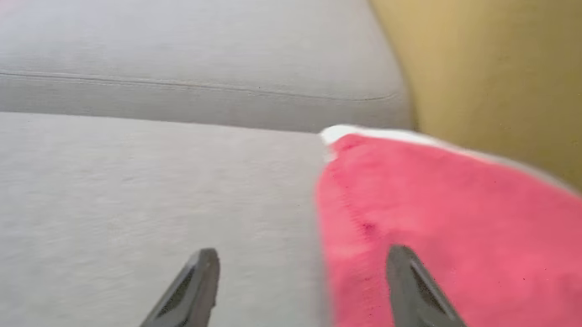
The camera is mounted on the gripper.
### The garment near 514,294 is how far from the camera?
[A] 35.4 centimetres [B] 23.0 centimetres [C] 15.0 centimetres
C

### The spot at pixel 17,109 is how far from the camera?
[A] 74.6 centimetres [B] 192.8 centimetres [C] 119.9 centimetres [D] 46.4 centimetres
D

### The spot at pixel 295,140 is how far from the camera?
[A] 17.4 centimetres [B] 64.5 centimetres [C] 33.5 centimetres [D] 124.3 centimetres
C

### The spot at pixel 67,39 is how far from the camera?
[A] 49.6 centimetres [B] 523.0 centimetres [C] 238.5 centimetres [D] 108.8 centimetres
A

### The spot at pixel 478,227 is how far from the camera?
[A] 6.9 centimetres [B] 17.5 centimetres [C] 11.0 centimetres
B

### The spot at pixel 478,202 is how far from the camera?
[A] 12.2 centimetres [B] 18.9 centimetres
B

